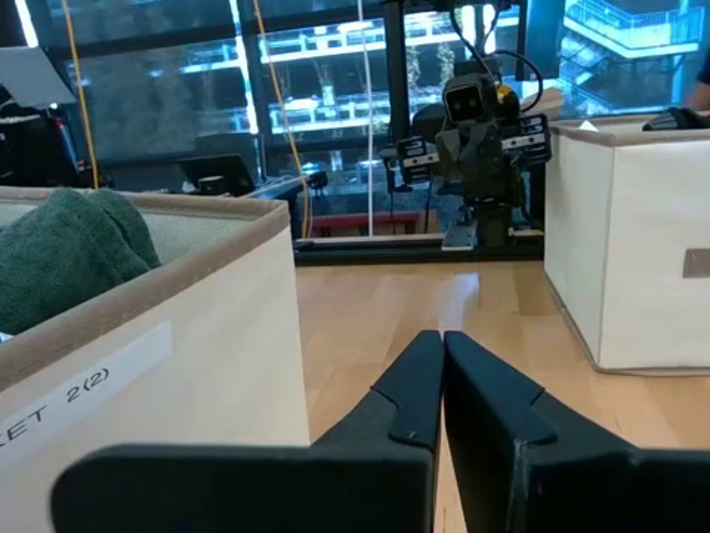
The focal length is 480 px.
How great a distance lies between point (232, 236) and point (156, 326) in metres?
0.06

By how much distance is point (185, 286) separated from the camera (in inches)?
6.85

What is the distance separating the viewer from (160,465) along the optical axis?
3.7 cm

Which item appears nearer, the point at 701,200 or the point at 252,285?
the point at 252,285

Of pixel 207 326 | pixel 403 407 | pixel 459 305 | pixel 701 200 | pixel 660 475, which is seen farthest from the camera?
pixel 459 305

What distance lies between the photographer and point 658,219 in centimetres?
34.1

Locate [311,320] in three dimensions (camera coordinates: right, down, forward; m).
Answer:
(-0.051, 0.065, 0.577)

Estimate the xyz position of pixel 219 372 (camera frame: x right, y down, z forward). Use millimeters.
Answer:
(-55, 43, 200)

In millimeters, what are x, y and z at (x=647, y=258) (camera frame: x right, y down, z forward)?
(223, -6, 350)

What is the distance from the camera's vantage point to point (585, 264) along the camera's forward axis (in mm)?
417

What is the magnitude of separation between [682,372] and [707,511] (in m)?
0.44

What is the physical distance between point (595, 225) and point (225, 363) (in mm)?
320

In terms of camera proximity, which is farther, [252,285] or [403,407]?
[252,285]

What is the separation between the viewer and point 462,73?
568mm

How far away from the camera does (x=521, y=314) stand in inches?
20.57

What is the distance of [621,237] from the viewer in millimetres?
349

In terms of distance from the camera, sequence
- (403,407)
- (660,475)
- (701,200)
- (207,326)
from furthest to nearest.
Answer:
(701,200) → (207,326) → (403,407) → (660,475)

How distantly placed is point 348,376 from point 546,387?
177mm

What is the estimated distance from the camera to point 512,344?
0.47 m

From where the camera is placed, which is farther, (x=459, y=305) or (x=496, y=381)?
(x=459, y=305)

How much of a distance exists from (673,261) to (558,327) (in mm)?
152

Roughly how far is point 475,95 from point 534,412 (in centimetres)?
55.3

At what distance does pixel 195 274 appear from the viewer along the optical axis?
0.18 m
